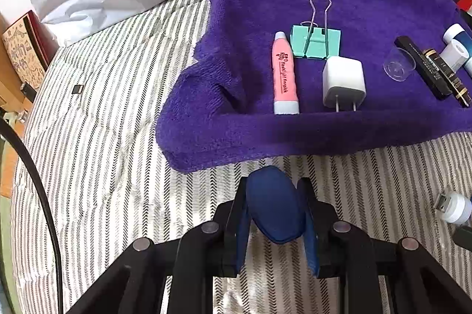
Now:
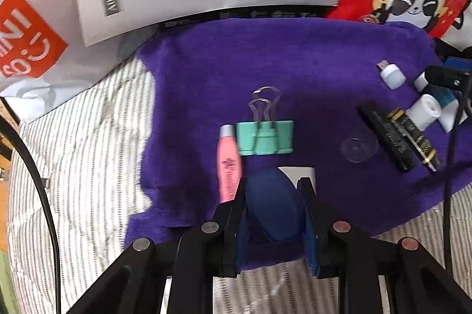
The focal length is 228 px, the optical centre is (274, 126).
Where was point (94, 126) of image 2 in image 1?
[143, 38]
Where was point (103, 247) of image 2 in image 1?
[130, 140]
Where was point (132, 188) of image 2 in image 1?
hidden
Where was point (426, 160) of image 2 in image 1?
[459, 95]
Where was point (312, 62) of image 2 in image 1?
[352, 5]
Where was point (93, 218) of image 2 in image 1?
[126, 113]
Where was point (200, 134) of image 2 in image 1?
[254, 39]
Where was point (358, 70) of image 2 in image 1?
[393, 18]
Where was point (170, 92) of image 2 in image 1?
[230, 2]
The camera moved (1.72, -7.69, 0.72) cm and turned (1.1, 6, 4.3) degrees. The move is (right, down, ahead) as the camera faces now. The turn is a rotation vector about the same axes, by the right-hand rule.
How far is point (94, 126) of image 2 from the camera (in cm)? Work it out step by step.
Same point in image 1: (143, 38)
Lens distortion: too large to triangulate
Estimated depth ≈ 17.5 cm
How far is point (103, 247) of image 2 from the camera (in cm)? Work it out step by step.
Same point in image 1: (130, 140)
Lens distortion: too large to triangulate
Estimated depth ≈ 12.6 cm
